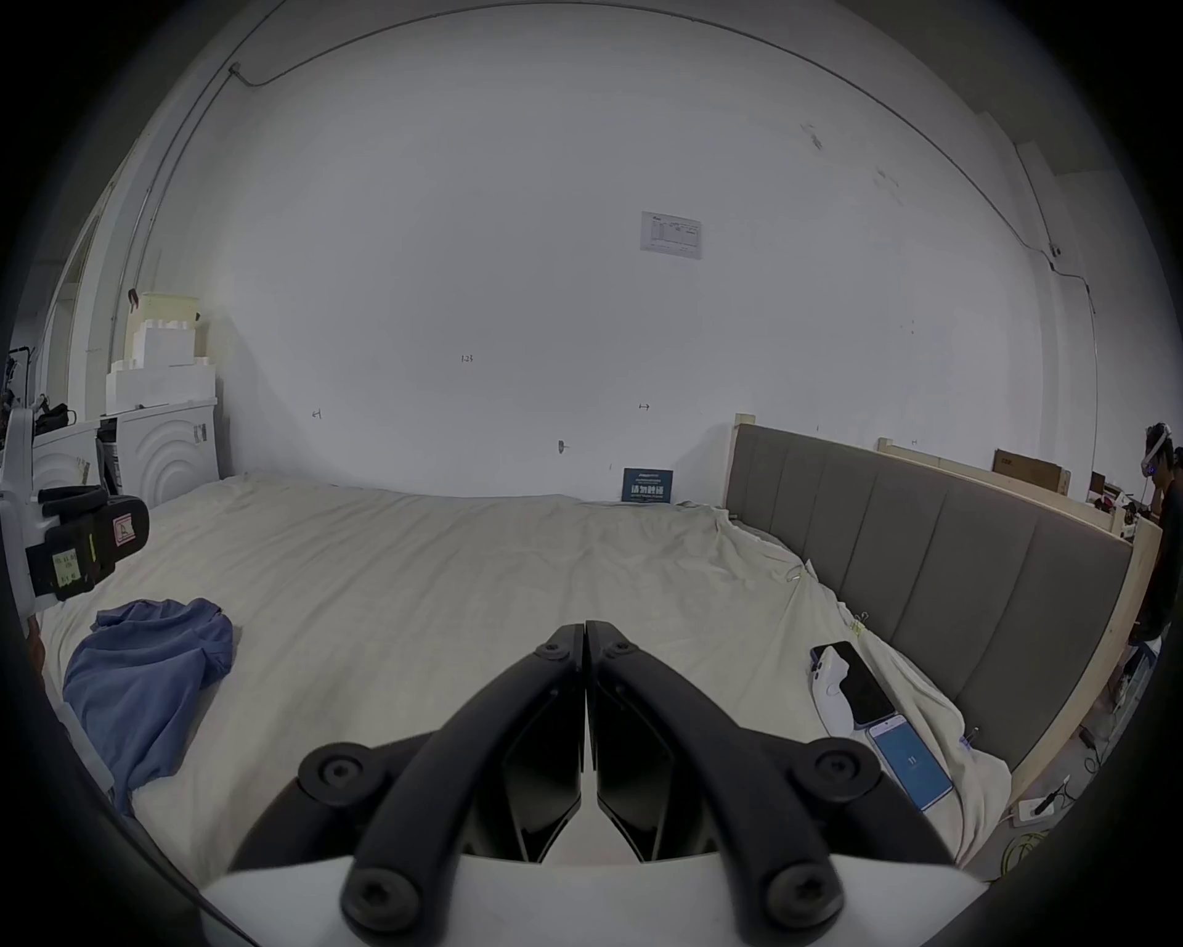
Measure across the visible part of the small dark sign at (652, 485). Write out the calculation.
Physical size ≈ 17.4 cm
Edges: (623, 484), (671, 487)
Size in the image = √((671 − 623)² + (487 − 484)²) = 48 px
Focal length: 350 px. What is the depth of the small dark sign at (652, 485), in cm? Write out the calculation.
Depth = focal length × physical size / size in the image = 350 × 17.4 / 48 = 126.9 cm
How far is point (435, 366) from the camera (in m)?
1.09
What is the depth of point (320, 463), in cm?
112.2
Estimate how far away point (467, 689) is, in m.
0.36
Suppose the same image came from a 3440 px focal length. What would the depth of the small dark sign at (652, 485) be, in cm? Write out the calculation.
Depth = focal length × physical size / size in the image = 3440 × 17.4 / 48 = 1247.0 cm
